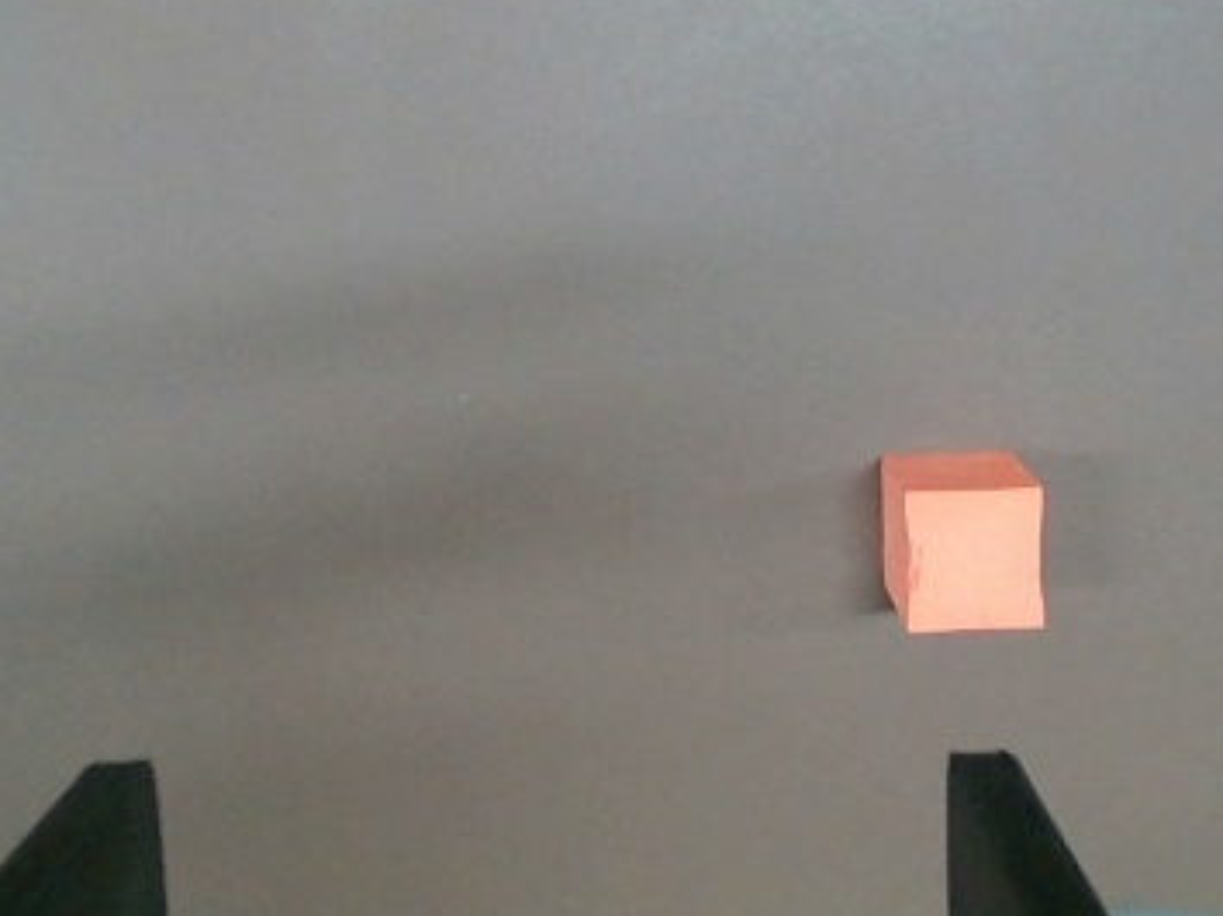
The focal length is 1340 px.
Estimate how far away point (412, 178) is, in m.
0.60
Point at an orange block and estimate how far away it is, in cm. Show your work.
Location: (962, 516)
Edges: (961, 453), (966, 629)
Size in pixels = √((966 - 961)² + (629 - 453)²) = 176 px
Physical size ≈ 7.8 cm
Distance = focal length × physical size / size in pixels = 1340 × 7.8 / 176 = 59.4 cm
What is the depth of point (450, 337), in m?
0.61
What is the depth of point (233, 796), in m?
0.66
